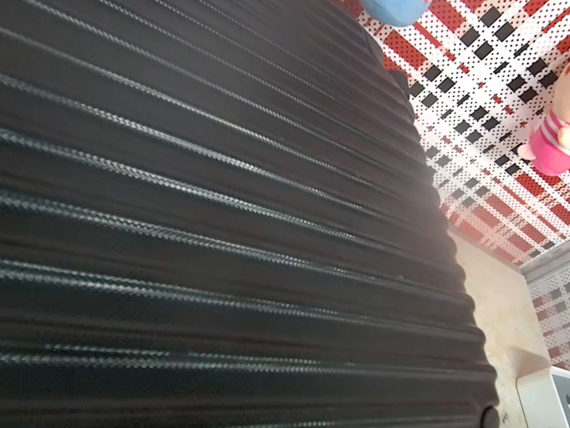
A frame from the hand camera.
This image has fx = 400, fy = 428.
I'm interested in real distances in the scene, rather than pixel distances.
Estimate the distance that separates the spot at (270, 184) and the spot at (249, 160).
Best guess: 13 mm.
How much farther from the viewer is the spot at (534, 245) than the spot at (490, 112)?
My estimate is 192 mm.
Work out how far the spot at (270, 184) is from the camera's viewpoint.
Approximately 183 mm.
